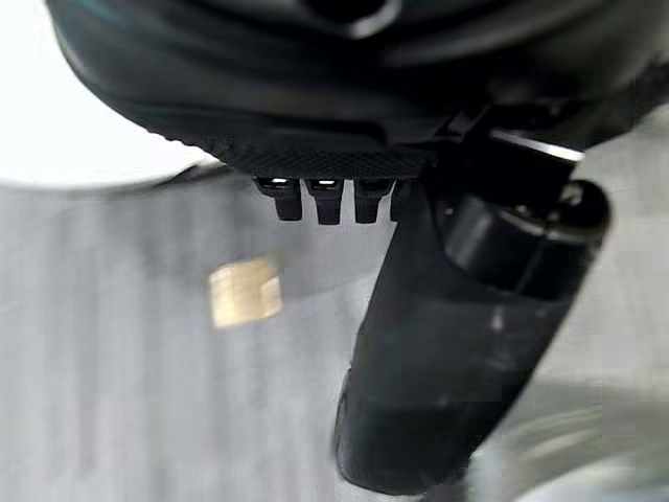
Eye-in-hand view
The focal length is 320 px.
closer one? the surface at 67,370 / the surface at 411,459
the surface at 411,459

closer one? the surface at 102,392 / the surface at 633,117
the surface at 633,117

closer one? the surface at 175,136 / the surface at 648,260
the surface at 175,136

how far is it the surface at 175,136 to the surface at 648,260
Round it.
81 cm

depth of the surface at 621,37
Round it.
4 cm

